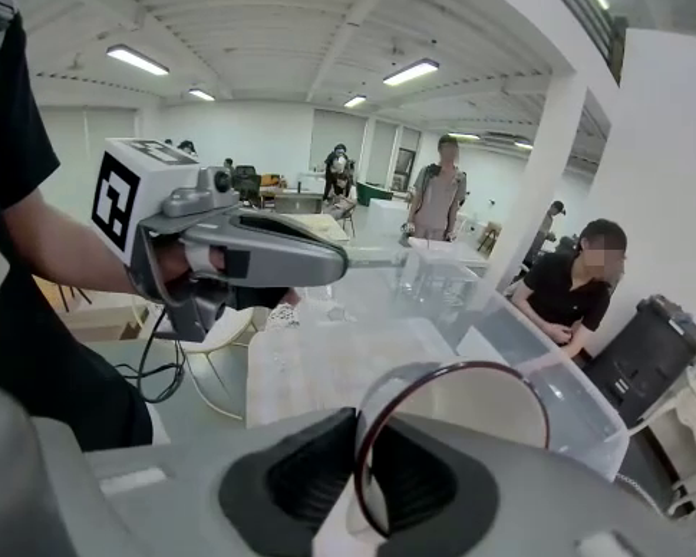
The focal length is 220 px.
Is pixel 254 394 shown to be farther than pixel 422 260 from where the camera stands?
No

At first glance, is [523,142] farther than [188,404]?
Yes

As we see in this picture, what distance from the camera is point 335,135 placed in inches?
207.07

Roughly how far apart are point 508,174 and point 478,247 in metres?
1.929

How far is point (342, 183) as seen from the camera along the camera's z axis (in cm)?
349.8

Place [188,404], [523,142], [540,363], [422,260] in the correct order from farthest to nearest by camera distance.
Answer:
[523,142]
[188,404]
[422,260]
[540,363]

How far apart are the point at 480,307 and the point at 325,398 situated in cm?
44.2

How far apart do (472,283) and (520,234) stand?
1672 mm

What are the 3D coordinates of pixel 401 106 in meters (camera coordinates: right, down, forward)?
(1.095, -3.811, 4.124)

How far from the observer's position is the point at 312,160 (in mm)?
5504

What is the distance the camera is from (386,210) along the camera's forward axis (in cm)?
420.5

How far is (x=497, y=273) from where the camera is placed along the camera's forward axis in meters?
1.811

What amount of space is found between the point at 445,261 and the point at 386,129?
6313mm

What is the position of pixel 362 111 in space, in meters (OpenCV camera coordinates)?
(0.312, -4.385, 5.031)

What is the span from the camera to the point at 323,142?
5301mm

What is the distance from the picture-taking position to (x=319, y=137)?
5.196 meters

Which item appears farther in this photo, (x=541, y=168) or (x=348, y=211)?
(x=348, y=211)

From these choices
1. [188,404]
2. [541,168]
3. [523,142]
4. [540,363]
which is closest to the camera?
[540,363]

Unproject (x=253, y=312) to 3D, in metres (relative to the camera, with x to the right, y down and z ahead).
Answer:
(-0.444, 0.150, 0.967)

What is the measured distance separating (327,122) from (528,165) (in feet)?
16.743

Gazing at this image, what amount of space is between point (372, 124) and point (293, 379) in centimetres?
649.3

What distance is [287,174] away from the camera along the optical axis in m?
5.529

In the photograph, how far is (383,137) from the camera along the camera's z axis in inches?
215.71
